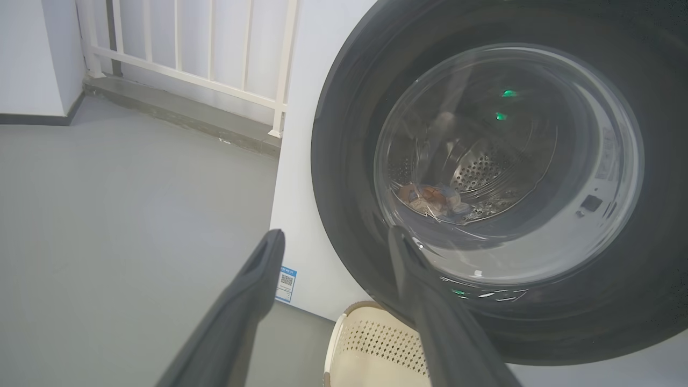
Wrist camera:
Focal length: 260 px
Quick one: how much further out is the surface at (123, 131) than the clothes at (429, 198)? 0.623 m.
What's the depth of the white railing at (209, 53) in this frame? 1.139 m.
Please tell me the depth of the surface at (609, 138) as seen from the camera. 0.339 m.
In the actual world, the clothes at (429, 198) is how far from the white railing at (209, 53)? 1.199 m.
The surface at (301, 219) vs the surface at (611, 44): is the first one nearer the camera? No.
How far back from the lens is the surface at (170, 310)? 0.540 m.
